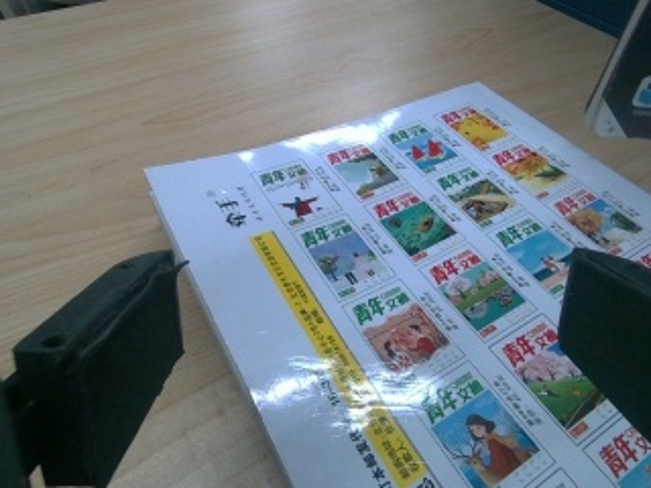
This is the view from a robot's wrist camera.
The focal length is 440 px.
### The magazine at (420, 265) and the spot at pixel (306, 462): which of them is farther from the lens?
the magazine at (420, 265)

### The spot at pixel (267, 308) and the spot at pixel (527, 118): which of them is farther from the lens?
the spot at pixel (527, 118)

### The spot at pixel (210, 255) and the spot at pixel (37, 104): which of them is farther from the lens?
the spot at pixel (37, 104)

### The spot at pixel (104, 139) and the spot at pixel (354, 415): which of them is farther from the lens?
the spot at pixel (104, 139)

